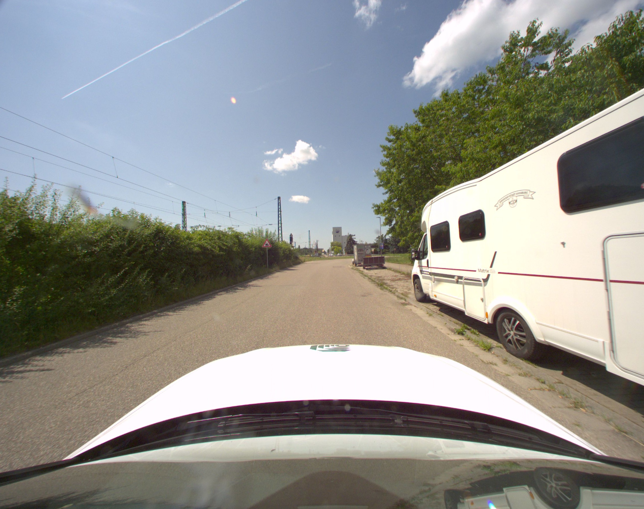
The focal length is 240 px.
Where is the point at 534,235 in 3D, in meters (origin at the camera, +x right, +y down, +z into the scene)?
(2.51, -0.20, 2.91)

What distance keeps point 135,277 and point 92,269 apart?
3.42 feet

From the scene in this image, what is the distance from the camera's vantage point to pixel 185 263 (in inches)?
359

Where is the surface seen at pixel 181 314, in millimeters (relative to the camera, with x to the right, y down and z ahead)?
(-3746, 1569, 6214)

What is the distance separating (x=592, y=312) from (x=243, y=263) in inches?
594

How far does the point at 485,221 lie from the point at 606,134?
1.76 metres

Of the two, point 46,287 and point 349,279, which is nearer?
point 46,287

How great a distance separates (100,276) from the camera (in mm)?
6082

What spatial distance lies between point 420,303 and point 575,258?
4.53 metres

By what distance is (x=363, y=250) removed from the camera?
1046 inches

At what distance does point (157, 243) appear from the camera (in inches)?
317

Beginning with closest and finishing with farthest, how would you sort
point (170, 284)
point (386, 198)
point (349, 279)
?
point (170, 284) < point (386, 198) < point (349, 279)

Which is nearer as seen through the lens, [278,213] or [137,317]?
[137,317]

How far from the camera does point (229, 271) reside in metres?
13.2

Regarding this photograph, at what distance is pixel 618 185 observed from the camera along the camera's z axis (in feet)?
6.88

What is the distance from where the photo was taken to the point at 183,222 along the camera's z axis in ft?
128

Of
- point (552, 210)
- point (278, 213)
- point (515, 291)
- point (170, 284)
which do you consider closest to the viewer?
point (552, 210)

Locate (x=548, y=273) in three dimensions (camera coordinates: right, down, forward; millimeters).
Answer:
(2531, 223, 2751)

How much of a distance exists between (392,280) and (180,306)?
31.4 ft

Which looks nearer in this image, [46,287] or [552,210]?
[552,210]

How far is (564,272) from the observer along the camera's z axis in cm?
255

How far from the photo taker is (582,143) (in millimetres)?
2299

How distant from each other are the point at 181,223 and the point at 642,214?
4551 centimetres
